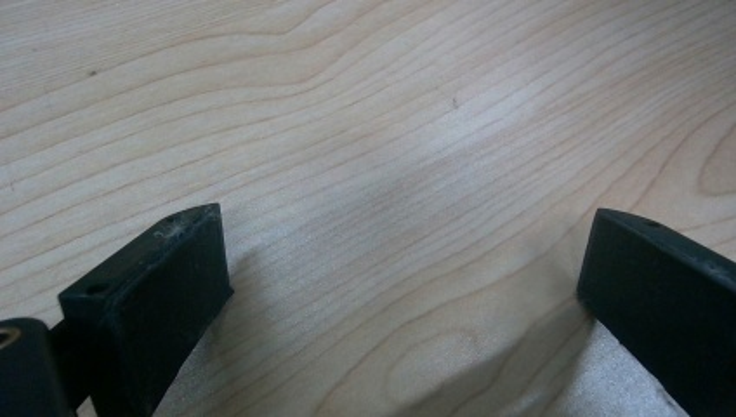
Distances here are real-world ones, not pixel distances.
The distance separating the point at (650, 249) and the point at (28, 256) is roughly 0.15 m.
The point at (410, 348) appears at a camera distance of 0.09 m.
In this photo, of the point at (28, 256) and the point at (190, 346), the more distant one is the point at (28, 256).
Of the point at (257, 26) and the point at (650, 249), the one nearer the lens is the point at (650, 249).
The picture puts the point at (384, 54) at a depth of 0.13 m.
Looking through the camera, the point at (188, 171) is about 0.11 m away.
